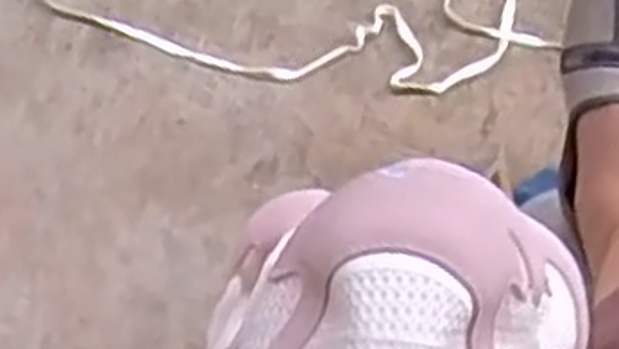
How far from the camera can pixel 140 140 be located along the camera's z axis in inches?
35.32

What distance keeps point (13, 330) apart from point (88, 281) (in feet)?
0.21

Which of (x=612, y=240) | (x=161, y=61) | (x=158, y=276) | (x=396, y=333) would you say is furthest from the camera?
(x=161, y=61)

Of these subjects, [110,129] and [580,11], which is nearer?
[580,11]

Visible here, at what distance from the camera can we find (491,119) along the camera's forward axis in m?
0.90

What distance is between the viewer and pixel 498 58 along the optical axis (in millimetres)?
931

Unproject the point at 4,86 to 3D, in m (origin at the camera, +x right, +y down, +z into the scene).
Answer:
(-0.247, -0.071, 0.929)

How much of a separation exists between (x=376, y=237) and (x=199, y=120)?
0.55m

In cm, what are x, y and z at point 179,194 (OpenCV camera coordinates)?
(-9.8, 1.5, 87.2)

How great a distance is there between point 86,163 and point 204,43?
143 millimetres

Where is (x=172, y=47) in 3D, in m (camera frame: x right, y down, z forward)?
(-0.111, -0.103, 0.942)

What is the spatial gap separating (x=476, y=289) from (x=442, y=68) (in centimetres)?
58.0

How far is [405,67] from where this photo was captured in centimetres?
92.9

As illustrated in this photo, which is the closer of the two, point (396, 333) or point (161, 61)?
point (396, 333)

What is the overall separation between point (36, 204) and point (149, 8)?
0.661 ft

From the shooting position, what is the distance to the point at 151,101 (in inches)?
36.04

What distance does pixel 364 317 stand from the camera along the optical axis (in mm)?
353

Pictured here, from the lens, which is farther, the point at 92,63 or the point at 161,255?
the point at 92,63

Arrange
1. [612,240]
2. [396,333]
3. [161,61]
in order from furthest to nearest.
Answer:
[161,61] → [612,240] → [396,333]

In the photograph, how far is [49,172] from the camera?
2.904 feet

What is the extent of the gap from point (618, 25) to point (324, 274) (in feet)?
1.45

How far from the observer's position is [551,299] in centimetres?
45.6

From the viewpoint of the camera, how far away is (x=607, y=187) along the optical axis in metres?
0.73
